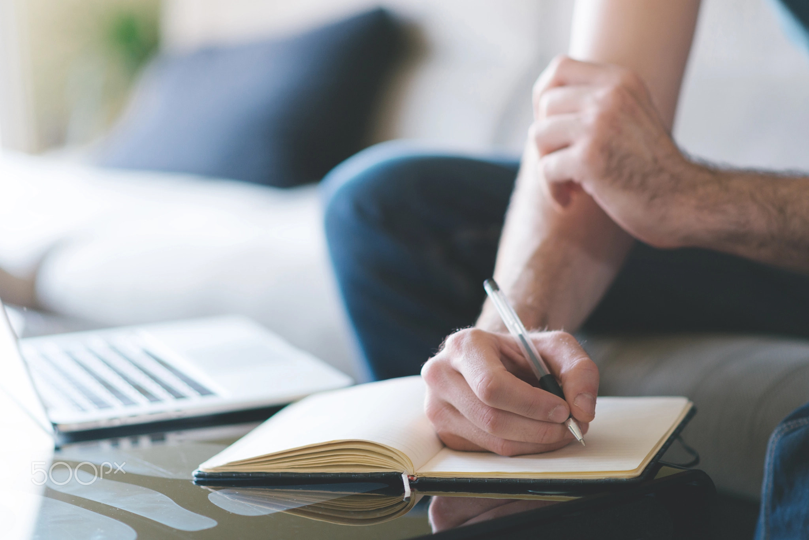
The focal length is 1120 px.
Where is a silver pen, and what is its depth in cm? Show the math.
Location: (528, 349)
Edge pixels: (488, 279), (585, 444)
Size in the image = sqrt((585 - 488)**2 + (444 - 279)**2) = 191 px
Physical size ~ 10.8 cm
Depth = focal length * physical size / size in the image = 1120 * 10.8 / 191 = 63.3 cm
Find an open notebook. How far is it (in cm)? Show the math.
Location: (420, 453)
Edge pixels: (194, 473), (676, 433)
Size in the image = sqrt((676 - 194)**2 + (473 - 433)**2) = 484 px
Physical size ~ 26.5 cm
Depth = focal length * physical size / size in the image = 1120 * 26.5 / 484 = 61.3 cm
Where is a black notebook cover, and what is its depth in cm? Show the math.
Location: (440, 483)
Edge pixels: (197, 483), (654, 471)
Size in the image = sqrt((654 - 197)**2 + (483 - 471)**2) = 457 px
Physical size ~ 24.1 cm
Depth = focal length * physical size / size in the image = 1120 * 24.1 / 457 = 59.1 cm
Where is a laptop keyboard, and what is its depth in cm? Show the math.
Location: (108, 375)
Edge pixels: (30, 367), (214, 393)
Size in the image = sqrt((214 - 30)**2 + (393 - 367)**2) = 186 px
Physical size ~ 14.1 cm
Depth = focal length * physical size / size in the image = 1120 * 14.1 / 186 = 84.9 cm
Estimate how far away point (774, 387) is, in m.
0.79
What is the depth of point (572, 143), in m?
0.77
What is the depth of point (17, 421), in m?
0.73
